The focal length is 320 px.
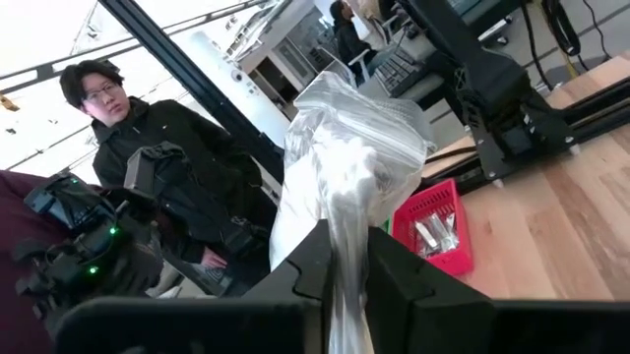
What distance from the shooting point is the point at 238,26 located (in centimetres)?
449.8

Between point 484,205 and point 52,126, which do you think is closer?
point 484,205

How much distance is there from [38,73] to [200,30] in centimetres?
174.5

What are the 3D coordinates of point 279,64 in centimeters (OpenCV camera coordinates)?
(-55.0, -171.6, 478.2)

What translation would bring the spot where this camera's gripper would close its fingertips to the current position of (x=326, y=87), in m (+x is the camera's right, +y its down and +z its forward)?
(-0.006, -0.059, 0.033)

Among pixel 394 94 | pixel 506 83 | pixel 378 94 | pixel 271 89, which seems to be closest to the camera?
pixel 506 83

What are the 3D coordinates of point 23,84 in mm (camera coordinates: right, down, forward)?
(-2621, -848, 2835)

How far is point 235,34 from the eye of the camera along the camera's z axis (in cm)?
450.7

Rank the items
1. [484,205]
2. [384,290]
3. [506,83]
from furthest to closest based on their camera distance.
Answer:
[484,205]
[506,83]
[384,290]

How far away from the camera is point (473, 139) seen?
0.61 meters

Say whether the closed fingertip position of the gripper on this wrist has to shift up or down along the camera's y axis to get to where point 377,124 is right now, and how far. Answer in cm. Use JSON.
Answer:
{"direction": "up", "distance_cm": 4.1}

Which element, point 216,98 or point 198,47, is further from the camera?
point 198,47

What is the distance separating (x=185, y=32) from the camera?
3836 mm

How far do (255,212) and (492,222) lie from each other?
1139mm

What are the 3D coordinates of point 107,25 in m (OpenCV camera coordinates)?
(-2.023, -1.495, 3.073)

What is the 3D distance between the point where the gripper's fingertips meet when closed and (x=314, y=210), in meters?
0.02

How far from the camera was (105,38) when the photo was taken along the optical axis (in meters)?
3.08

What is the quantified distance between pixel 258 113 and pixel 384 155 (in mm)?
4241

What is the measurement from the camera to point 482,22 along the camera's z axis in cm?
76.9

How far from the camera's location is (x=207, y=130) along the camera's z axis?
1454 millimetres

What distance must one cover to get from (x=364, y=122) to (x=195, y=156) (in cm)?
132.5

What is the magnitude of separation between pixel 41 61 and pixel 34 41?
19.9 centimetres

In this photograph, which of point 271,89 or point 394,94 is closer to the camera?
point 394,94

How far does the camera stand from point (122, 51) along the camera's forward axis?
3.13 metres

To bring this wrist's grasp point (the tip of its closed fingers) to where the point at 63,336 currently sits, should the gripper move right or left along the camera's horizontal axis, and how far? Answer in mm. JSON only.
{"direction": "left", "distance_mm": 39}

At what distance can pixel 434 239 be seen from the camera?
492mm

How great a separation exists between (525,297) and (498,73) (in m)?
0.29
